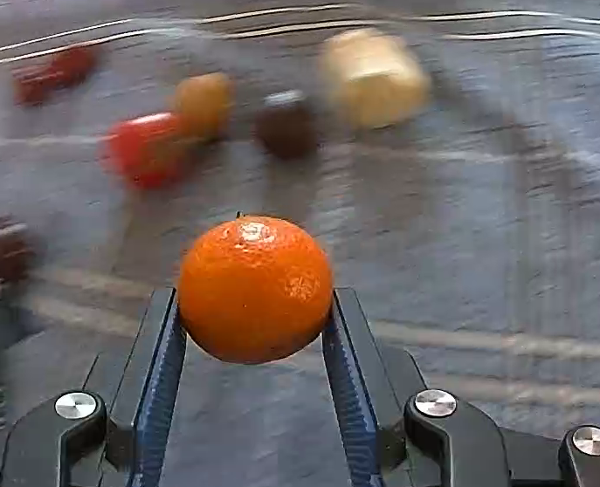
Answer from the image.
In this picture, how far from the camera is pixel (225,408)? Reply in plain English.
The camera sees pixel (225,408) at a depth of 161 millimeters.
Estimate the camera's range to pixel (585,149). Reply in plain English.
Pixel (585,149) lies at roughly 176 millimeters from the camera.
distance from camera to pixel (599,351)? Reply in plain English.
The distance from the camera to pixel (599,351) is 143 millimeters.
